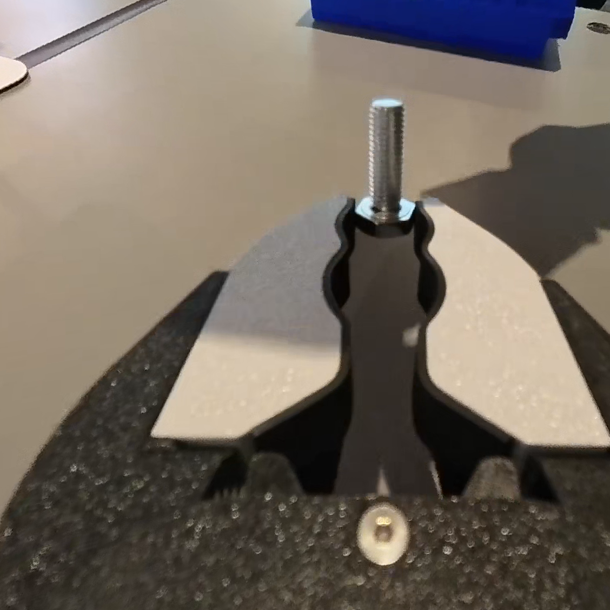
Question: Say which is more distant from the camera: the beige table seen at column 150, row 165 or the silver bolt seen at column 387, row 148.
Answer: the beige table

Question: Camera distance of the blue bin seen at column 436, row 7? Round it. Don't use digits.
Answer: forty centimetres

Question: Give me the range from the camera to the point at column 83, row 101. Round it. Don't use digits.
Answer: thirty-seven centimetres

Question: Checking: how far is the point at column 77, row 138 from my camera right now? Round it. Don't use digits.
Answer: thirty-four centimetres

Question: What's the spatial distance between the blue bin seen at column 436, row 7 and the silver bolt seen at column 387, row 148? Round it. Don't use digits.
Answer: forty-two centimetres

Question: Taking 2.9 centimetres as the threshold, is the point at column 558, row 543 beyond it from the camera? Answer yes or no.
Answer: yes

